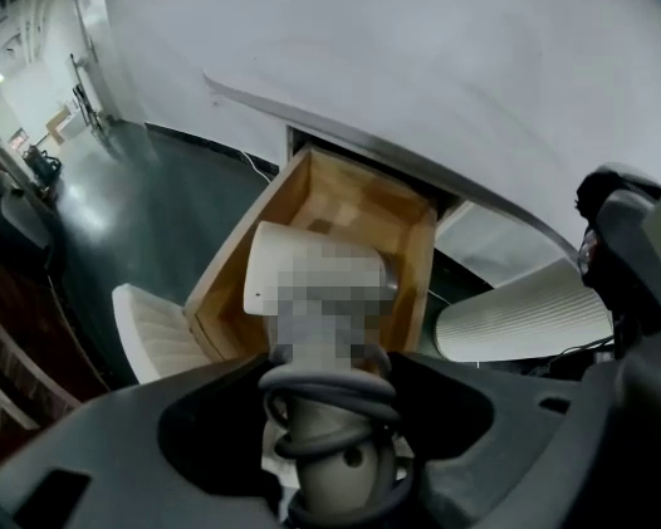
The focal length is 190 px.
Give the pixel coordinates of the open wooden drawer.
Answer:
(241,231)

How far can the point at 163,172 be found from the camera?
1005 mm

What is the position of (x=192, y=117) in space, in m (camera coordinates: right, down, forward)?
(-0.931, -0.997, 0.909)

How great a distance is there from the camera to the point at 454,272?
40.13 inches

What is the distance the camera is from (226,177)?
1.017 meters

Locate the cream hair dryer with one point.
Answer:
(305, 274)

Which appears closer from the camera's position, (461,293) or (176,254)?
(176,254)

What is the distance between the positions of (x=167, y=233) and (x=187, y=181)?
0.393 metres

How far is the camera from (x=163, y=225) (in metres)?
0.856

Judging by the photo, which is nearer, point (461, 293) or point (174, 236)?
point (174, 236)

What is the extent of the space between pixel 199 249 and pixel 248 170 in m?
0.581

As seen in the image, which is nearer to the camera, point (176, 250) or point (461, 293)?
point (176, 250)

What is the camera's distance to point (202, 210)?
35.95 inches

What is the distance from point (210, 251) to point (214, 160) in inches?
28.84

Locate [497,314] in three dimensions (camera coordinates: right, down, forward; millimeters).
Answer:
(575, 174, 516)

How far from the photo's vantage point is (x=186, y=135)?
1.083 metres

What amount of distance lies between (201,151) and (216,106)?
45.0 centimetres

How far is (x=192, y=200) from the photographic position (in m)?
0.935

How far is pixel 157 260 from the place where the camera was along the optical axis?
0.777 m

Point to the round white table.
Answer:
(432, 59)
